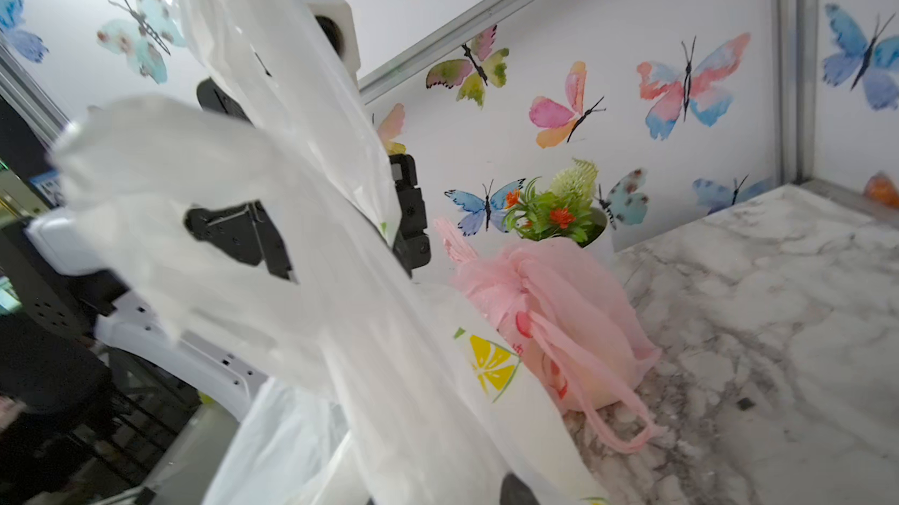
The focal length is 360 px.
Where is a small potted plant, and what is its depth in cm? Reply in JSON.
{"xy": [554, 212], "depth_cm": 45.6}
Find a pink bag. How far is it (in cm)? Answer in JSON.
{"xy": [543, 292], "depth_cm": 37.2}
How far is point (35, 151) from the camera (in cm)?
60.0
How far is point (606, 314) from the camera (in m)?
0.376
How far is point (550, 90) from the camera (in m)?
0.554
